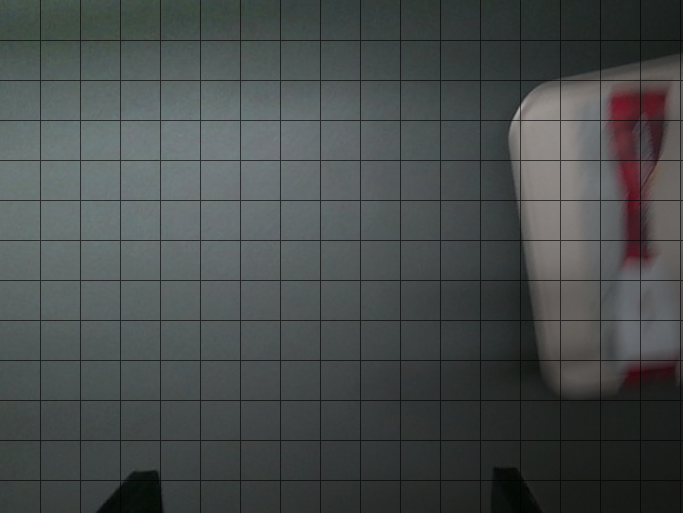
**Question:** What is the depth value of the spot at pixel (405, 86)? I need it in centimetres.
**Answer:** 49.0 centimeters

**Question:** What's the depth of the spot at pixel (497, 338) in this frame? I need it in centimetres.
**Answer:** 50.4 centimeters

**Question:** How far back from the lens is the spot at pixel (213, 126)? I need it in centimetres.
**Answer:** 51.4 centimeters

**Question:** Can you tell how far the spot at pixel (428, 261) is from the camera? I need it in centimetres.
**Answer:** 50.4 centimeters

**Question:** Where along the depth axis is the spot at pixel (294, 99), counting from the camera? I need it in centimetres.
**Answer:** 50.3 centimeters

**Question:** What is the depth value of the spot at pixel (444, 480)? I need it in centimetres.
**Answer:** 52.5 centimeters

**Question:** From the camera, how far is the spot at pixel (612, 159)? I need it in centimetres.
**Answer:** 46.1 centimeters

